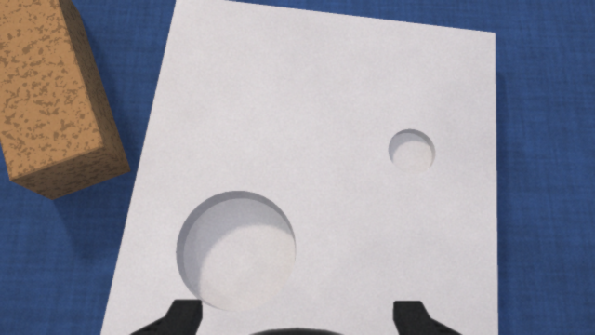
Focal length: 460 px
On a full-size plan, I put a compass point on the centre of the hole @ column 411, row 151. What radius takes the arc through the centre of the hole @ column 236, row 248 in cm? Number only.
9.4
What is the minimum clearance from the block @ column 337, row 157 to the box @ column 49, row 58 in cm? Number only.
1.1
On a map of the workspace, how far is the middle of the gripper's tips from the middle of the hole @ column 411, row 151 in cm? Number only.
9.2
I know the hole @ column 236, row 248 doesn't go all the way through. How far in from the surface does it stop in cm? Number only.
1.6
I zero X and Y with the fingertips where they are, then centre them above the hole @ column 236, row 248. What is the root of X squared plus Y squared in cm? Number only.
3.6
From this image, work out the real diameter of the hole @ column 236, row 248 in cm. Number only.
5.3
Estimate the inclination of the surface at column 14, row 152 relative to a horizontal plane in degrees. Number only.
0
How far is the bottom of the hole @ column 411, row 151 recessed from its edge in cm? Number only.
0.5
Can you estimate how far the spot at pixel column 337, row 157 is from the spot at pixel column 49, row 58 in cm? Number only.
14.0
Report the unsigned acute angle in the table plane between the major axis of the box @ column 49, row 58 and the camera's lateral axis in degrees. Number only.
68
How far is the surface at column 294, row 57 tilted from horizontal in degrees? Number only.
0
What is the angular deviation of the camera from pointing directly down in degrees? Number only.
17
